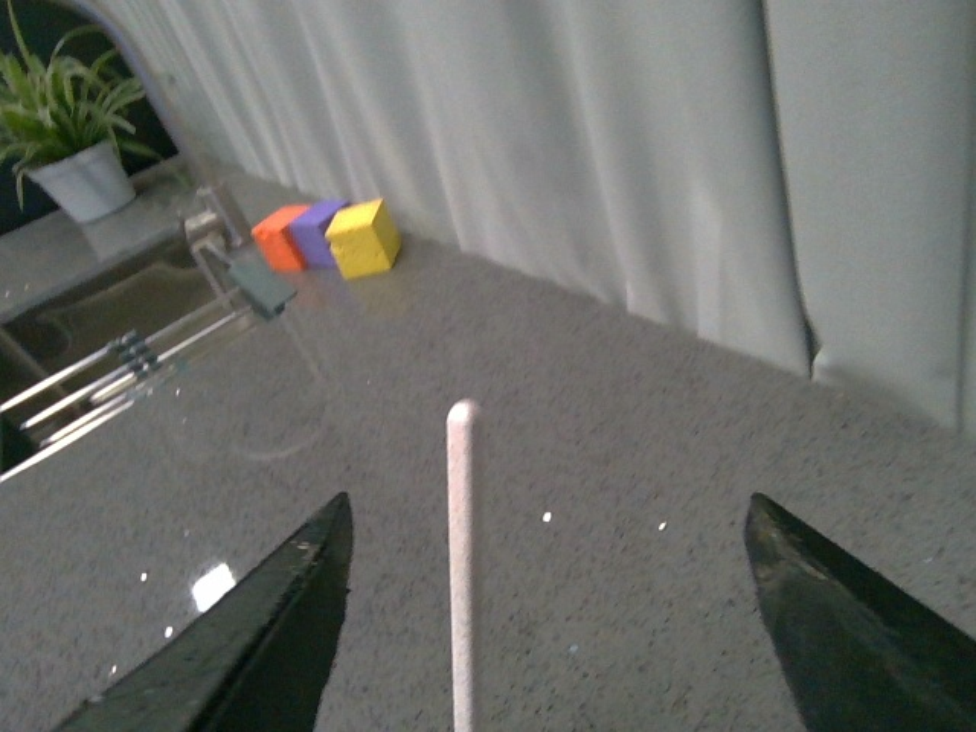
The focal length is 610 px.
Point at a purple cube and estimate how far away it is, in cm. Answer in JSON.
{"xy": [321, 229], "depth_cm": 68.3}
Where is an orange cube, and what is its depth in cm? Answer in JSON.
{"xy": [278, 238], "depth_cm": 71.8}
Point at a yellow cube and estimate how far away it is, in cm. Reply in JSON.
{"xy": [363, 241], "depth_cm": 66.0}
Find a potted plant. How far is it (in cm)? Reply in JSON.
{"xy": [77, 138], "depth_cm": 110.1}
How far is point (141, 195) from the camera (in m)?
1.250
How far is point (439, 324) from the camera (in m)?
0.573
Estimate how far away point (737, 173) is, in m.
0.353
